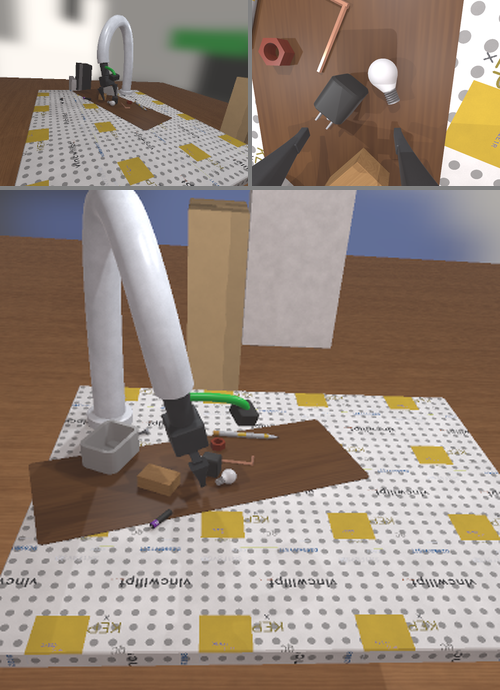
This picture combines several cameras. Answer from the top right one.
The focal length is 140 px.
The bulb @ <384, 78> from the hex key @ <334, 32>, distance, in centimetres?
6.7 centimetres
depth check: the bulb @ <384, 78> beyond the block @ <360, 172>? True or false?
false
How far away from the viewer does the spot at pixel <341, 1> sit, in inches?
4.9 inches
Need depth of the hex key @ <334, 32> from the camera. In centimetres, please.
13.2 centimetres
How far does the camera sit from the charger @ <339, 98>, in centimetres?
10.8 centimetres
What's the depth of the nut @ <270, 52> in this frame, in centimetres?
14.6 centimetres
